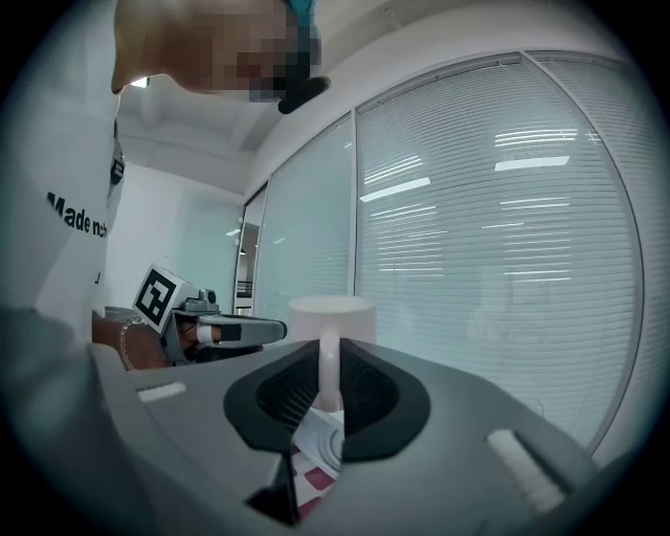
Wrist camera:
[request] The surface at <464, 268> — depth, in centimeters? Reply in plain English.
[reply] The surface at <464, 268> sits 43.6 cm from the camera.
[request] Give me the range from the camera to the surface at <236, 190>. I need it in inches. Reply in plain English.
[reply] The distance from the camera to the surface at <236, 190> is 96.3 in.
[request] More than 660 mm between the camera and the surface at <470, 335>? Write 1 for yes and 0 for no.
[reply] 0
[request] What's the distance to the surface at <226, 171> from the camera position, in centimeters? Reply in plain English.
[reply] Along the camera's viewing axis, the surface at <226, 171> is 230.8 cm out.
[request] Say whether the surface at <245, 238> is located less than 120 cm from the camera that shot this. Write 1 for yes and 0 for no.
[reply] 0
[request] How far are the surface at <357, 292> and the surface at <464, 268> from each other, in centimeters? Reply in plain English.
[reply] The surface at <464, 268> lies at a distance from the surface at <357, 292> of about 43.0 cm.
